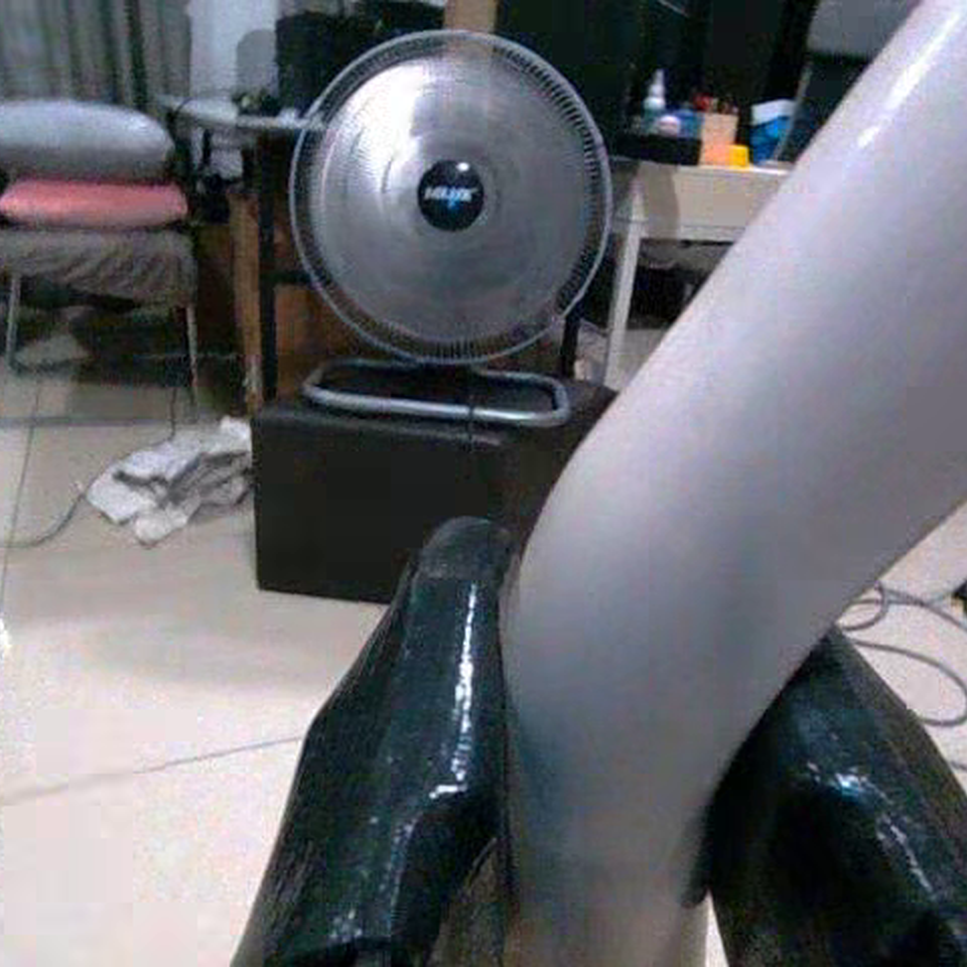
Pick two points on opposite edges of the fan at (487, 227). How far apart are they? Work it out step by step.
Real size: about 40.4 cm
Edge pixels: (294, 212), (605, 237)
Apparent size = sqrt((605 - 294)^2 + (237 - 212)^2) = 312 px
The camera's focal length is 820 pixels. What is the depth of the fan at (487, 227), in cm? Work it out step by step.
Depth = focal length * real size / apparent size = 820 * 40.4 / 312 = 106.2 cm
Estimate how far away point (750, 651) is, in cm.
5.9
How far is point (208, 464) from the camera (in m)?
1.337
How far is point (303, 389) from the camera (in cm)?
111.2
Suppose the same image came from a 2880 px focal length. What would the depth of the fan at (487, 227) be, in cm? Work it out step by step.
Depth = focal length * real size / apparent size = 2880 * 40.4 / 312 = 372.9 cm
